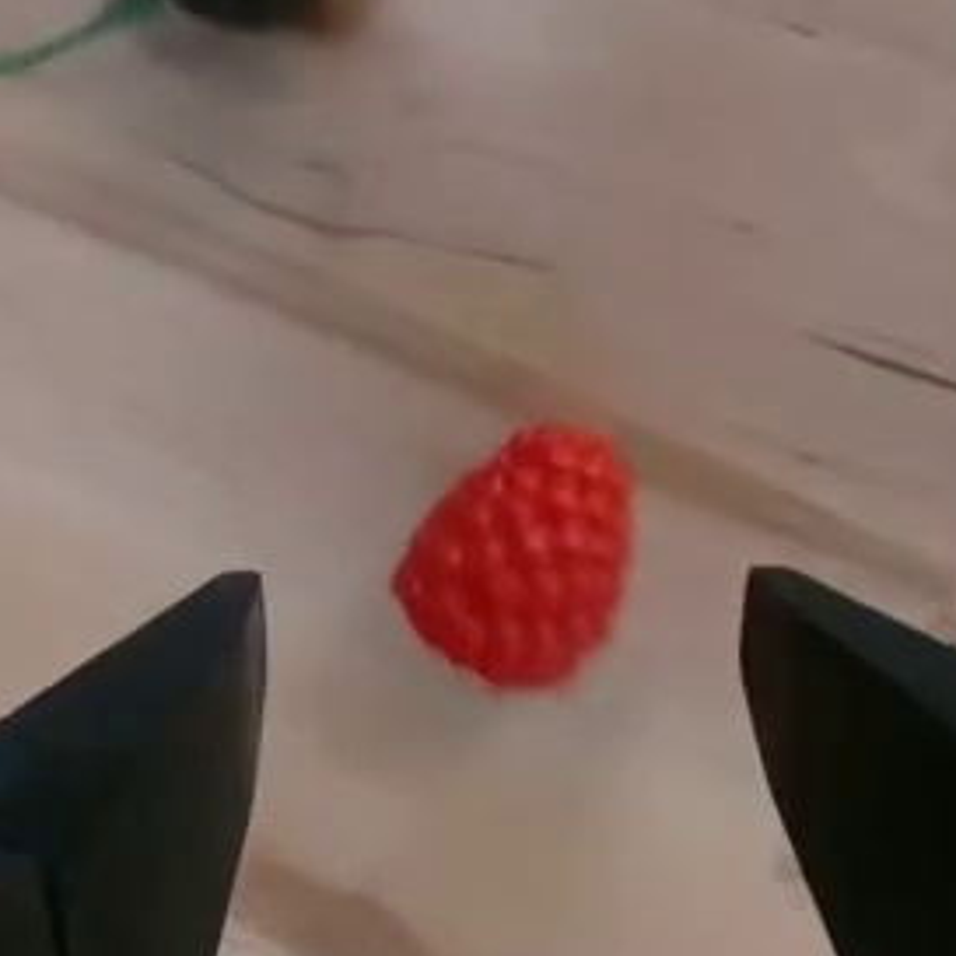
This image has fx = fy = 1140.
How about the red berry, does it exceed 40 mm across?
A. Yes
B. No
B.
Estimate the distance between the camera and the red berry.
A. 522 mm
B. 248 mm
C. 118 mm
C.
